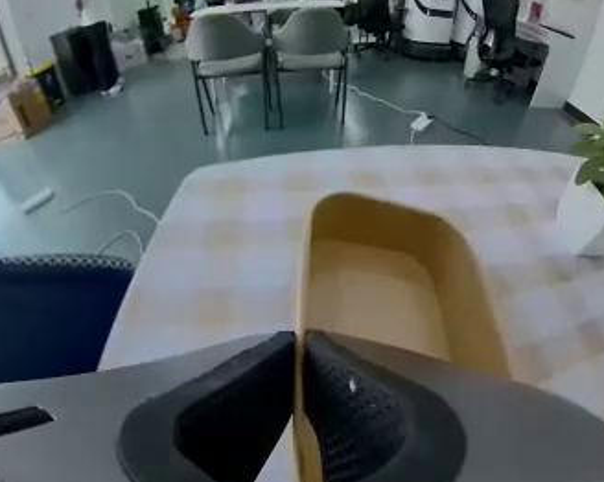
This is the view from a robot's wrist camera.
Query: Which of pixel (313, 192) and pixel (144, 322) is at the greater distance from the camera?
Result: Pixel (313, 192).
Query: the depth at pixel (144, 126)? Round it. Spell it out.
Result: One hundred ninety-five centimetres.
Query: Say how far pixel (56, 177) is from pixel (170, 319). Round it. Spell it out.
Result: Two hundred twenty centimetres.
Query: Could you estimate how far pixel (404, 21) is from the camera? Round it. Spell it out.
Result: Two hundred sixty-eight centimetres.
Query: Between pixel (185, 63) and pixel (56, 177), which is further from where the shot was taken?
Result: Pixel (185, 63).
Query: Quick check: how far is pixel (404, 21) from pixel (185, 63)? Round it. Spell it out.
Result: Two hundred ninety-six centimetres.
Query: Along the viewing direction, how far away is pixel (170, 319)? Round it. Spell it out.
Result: Twenty centimetres.
